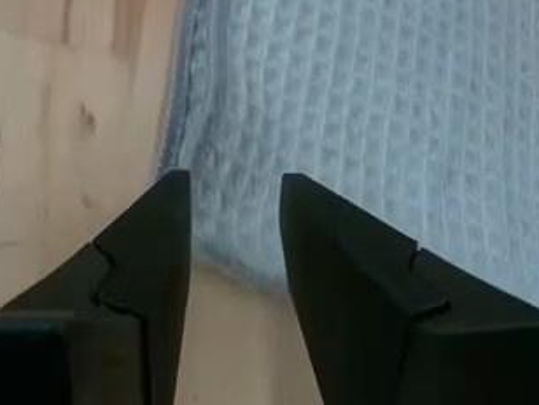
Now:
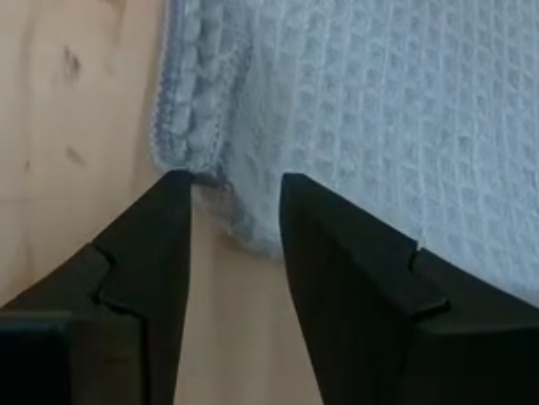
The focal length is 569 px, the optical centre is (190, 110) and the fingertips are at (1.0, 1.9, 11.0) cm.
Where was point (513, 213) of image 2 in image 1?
[522, 250]
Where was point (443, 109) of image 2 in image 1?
[449, 148]
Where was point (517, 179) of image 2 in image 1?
[527, 216]
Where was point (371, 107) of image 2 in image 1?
[374, 150]
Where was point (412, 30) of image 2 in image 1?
[417, 71]
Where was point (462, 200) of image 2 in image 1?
[468, 238]
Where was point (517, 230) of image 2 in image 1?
[525, 268]
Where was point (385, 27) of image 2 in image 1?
[390, 70]
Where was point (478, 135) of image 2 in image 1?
[486, 173]
